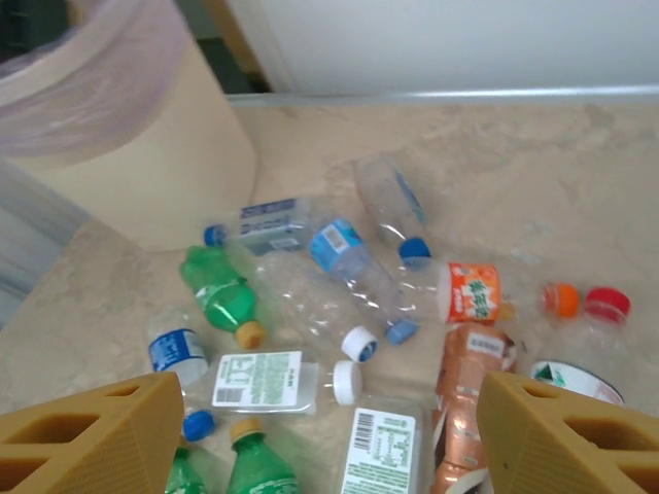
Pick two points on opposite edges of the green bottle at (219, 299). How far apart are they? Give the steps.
Real span ≈ 5.7 cm
Endpoints: (203, 311), (246, 282)
Span in pixels = √((246 − 203)² + (311 − 282)²) = 52 px
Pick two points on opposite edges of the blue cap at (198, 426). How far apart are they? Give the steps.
Real span ≈ 2.8 cm
Endpoints: (192, 413), (204, 437)
Span in pixels = √((204 − 192)² + (437 − 413)²) = 27 px
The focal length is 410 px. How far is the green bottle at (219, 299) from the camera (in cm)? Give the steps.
Depth = focal length × real span / span in pixels = 410 × 5.7 / 52 = 44.9 cm
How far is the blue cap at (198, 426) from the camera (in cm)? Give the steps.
Depth = focal length × real span / span in pixels = 410 × 2.8 / 27 = 42.5 cm
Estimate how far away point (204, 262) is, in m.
0.498
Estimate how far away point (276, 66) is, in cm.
79.2
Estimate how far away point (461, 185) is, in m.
0.493
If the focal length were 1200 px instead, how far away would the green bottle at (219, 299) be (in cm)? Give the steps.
Depth = focal length × real span / span in pixels = 1200 × 5.7 / 52 = 131.5 cm
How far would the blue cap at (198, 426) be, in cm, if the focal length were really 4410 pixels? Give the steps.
Depth = focal length × real span / span in pixels = 4410 × 2.8 / 27 = 457.3 cm
